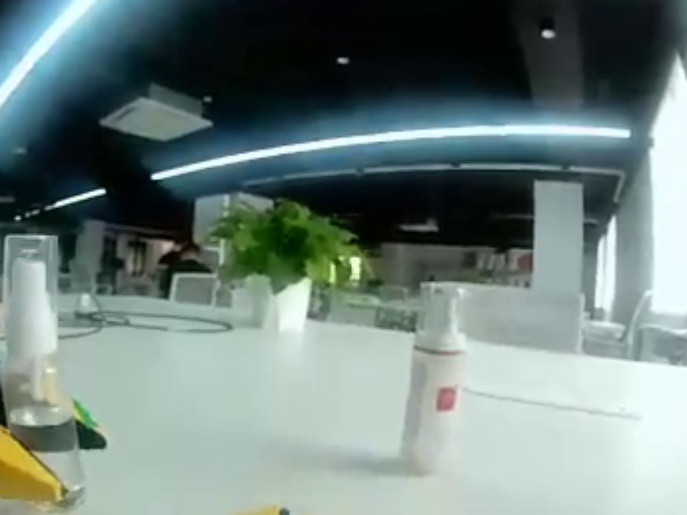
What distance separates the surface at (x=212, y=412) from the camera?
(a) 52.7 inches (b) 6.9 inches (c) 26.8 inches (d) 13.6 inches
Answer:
(d) 13.6 inches
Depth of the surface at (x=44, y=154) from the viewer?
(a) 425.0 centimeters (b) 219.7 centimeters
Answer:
(a) 425.0 centimeters
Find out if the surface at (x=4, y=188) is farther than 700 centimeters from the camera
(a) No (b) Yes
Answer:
(a) No
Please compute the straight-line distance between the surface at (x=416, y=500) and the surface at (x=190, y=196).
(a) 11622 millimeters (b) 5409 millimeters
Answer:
(b) 5409 millimeters
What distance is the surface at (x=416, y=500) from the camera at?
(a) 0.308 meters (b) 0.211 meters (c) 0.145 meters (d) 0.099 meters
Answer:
(b) 0.211 meters
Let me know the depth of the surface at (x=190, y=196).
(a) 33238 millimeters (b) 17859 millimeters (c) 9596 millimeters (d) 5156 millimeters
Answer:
(d) 5156 millimeters
